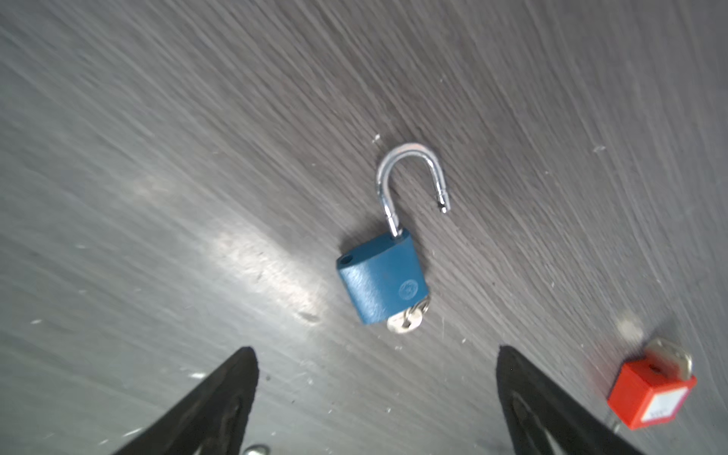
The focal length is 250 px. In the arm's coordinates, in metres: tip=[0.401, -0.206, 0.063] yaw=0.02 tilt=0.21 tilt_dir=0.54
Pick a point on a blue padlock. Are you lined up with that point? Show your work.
Blue padlock: at (380, 270)
Spot straight below the gripper: (359, 306)
Offset right in the image ≈ 0.010 m
Offset up in the image ≈ 0.018 m
Image right, in the arm's axes = (cos(yaw), sin(yaw)) = (cos(0.02), sin(0.02)) = (1.000, 0.020)
Image up, in the arm's axes = (-sin(yaw), cos(yaw)) = (-0.020, 1.000)
Move = offset right * image right + offset up * image up = 0.010 * (1.000, 0.020) + 0.018 * (-0.020, 1.000) = (0.010, 0.018) m
Goal = tip + move = (0.401, -0.206) + (0.010, 0.018) = (0.411, -0.188) m
Distance to move = sqrt(0.010^2 + 0.018^2) = 0.021 m
Lined up (within 0.02 m)? 0.021 >= 0.02, so no
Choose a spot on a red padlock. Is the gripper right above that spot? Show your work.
Red padlock: at (656, 381)
Spot straight below the gripper: (359, 306)
Offset right in the image ≈ 0.211 m
Offset up in the image ≈ -0.086 m
Image right, in the arm's axes = (cos(yaw), sin(yaw)) = (cos(0.02), sin(0.02)) = (1.000, 0.020)
Image up, in the arm's axes = (-sin(yaw), cos(yaw)) = (-0.020, 1.000)
Move = offset right * image right + offset up * image up = 0.211 * (1.000, 0.020) + (-0.086) * (-0.020, 1.000) = (0.213, -0.082) m
Goal = tip + move = (0.401, -0.206) + (0.213, -0.082) = (0.614, -0.288) m
Distance to move = sqrt(0.213^2 + (-0.082)^2) = 0.228 m
Lined up (within 0.02 m)? 0.228 >= 0.02, so no
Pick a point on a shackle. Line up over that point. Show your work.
Shackle: at (413, 149)
Spot straight below the gripper: (359, 306)
Offset right in the image ≈ 0.026 m
Offset up in the image ≈ 0.067 m
Image right, in the arm's axes = (cos(yaw), sin(yaw)) = (cos(0.02), sin(0.02)) = (1.000, 0.020)
Image up, in the arm's axes = (-sin(yaw), cos(yaw)) = (-0.020, 1.000)
Move = offset right * image right + offset up * image up = 0.026 * (1.000, 0.020) + 0.067 * (-0.020, 1.000) = (0.025, 0.068) m
Goal = tip + move = (0.401, -0.206) + (0.025, 0.068) = (0.426, -0.138) m
Distance to move = sqrt(0.025^2 + 0.068^2) = 0.072 m
Lined up already (within 0.02 m)? 0.072 >= 0.02, so no
